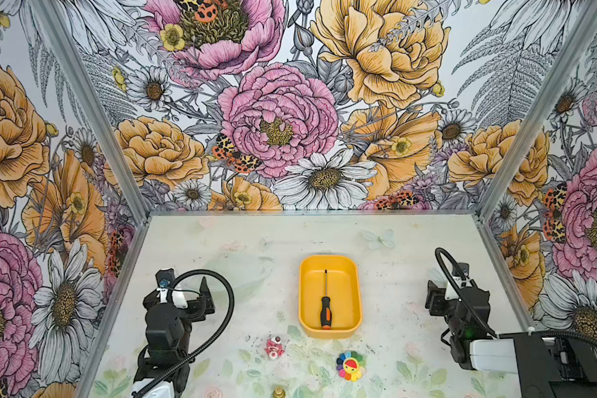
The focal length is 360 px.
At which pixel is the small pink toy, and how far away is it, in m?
(274, 349), 0.879 m
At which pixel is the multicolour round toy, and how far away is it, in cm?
(350, 364), 88.1 cm
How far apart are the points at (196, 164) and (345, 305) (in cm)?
63.2
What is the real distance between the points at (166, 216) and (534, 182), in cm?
116.1
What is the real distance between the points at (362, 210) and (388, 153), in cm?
25.1
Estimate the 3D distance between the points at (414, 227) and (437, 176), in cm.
17.9
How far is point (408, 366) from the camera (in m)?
0.898
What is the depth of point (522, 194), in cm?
108.2
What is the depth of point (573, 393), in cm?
46.1
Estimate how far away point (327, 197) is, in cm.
123.8
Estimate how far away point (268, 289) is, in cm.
105.1
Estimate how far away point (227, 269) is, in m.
1.086
